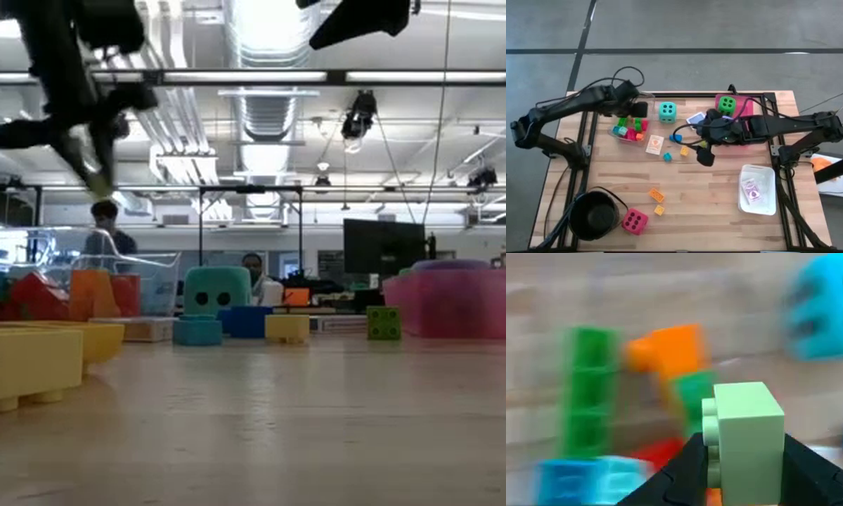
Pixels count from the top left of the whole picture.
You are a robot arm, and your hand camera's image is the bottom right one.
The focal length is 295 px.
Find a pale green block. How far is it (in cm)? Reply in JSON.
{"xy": [745, 440], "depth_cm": 8.6}
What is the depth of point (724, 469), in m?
0.088
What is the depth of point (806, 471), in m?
0.074
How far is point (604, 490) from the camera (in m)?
0.189
